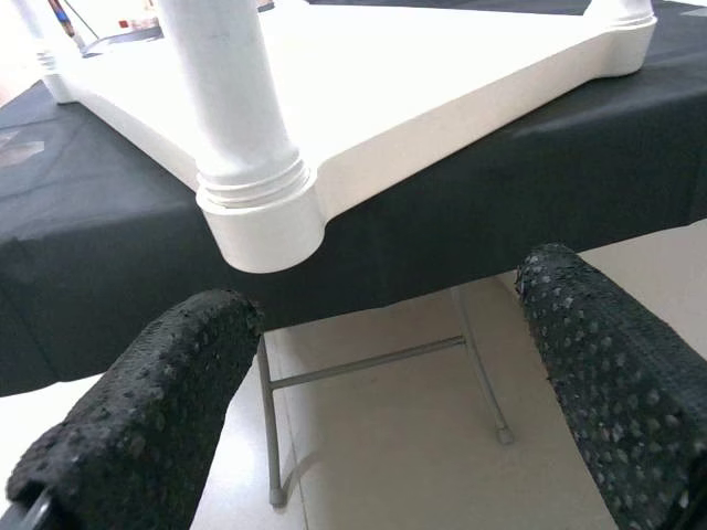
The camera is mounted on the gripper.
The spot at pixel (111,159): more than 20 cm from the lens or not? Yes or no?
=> Yes.
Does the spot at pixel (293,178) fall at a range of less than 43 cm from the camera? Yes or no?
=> Yes.
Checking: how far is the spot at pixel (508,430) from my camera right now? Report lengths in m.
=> It's about 0.876 m away.
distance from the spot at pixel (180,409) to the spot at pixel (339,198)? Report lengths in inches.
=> I'd say 6.9 in.
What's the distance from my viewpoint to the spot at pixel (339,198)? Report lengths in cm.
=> 23.1 cm.
